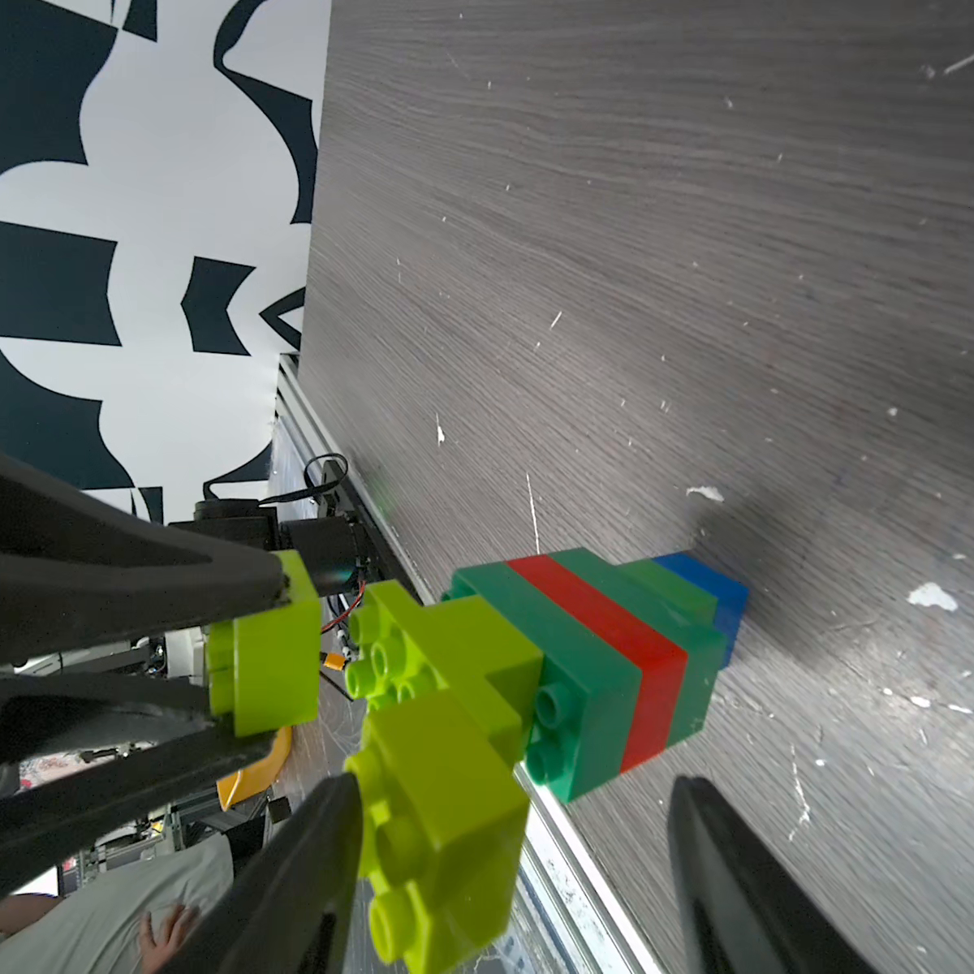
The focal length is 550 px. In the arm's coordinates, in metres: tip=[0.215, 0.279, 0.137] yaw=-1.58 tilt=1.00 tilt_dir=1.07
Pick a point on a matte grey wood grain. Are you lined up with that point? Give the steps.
Matte grey wood grain: at (934, 306)
Where the gripper would land if it went straight down: (862, 655)
Offset right in the image ≈ 0.016 m
Offset up in the image ≈ 0.095 m
Image right, in the arm's axes = (cos(yaw), sin(yaw)) = (cos(-1.58), sin(-1.58)) = (-0.009, -1.000)
Image up, in the arm's axes = (-sin(yaw), cos(yaw)) = (1.000, -0.009)
Move = offset right · image right + offset up · image up = 0.016 · (-0.009, -1.000) + 0.095 · (1.000, -0.009) = (0.095, -0.017) m
Goal = tip + move = (0.215, 0.279) + (0.095, -0.017) = (0.310, 0.262) m
Distance to move = √(0.095² + (-0.017)²) = 0.097 m
Lined up (within 0.02 m)? 0.097 ≥ 0.02, so no
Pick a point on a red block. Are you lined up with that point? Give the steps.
Red block: at (604, 617)
Where the gripper would land if it went straight down: (862, 655)
Offset right in the image ≈ -0.044 m
Offset up in the image ≈ 0.012 m
Image right, in the arm's axes = (cos(yaw), sin(yaw)) = (cos(-1.58), sin(-1.58)) = (-0.009, -1.000)
Image up, in the arm's axes = (-sin(yaw), cos(yaw)) = (1.000, -0.009)
Move = offset right · image right + offset up · image up = -0.044 · (-0.009, -1.000) + 0.012 · (1.000, -0.009) = (0.012, 0.044) m
Goal = tip + move = (0.215, 0.279) + (0.012, 0.044) = (0.227, 0.323) m
Distance to move = √(0.012² + 0.044²) = 0.046 m
Lined up (within 0.02 m)? 0.046 ≥ 0.02, so no
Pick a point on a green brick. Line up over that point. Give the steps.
Green brick: at (588, 691)
Where the gripper would land if it went straight down: (862, 655)
Offset right in the image ≈ -0.024 m
Offset up in the image ≈ 0.002 m
Image right, in the arm's axes = (cos(yaw), sin(yaw)) = (cos(-1.58), sin(-1.58)) = (-0.009, -1.000)
Image up, in the arm's axes = (-sin(yaw), cos(yaw)) = (1.000, -0.009)
Move = offset right · image right + offset up · image up = -0.024 · (-0.009, -1.000) + 0.002 · (1.000, -0.009) = (0.002, 0.024) m
Goal = tip + move = (0.215, 0.279) + (0.002, 0.024) = (0.217, 0.303) m
Distance to move = √(0.002² + 0.024²) = 0.024 m
Lined up before moving (within 0.02 m)? 0.024 ≥ 0.02, so no
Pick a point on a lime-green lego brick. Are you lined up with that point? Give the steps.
Lime-green lego brick: at (452, 644)
Where the gripper would land if it went straight down: (862, 655)
Offset right in the image ≈ -0.052 m
Offset up in the image ≈ 0.011 m
Image right, in the arm's axes = (cos(yaw), sin(yaw)) = (cos(-1.58), sin(-1.58)) = (-0.009, -1.000)
Image up, in the arm's axes = (-sin(yaw), cos(yaw)) = (1.000, -0.009)
Move = offset right · image right + offset up · image up = -0.052 · (-0.009, -1.000) + 0.011 · (1.000, -0.009) = (0.011, 0.052) m
Goal = tip + move = (0.215, 0.279) + (0.011, 0.052) = (0.226, 0.331) m
Distance to move = √(0.011² + 0.052²) = 0.053 m
Lined up (within 0.02 m)? 0.053 ≥ 0.02, so no
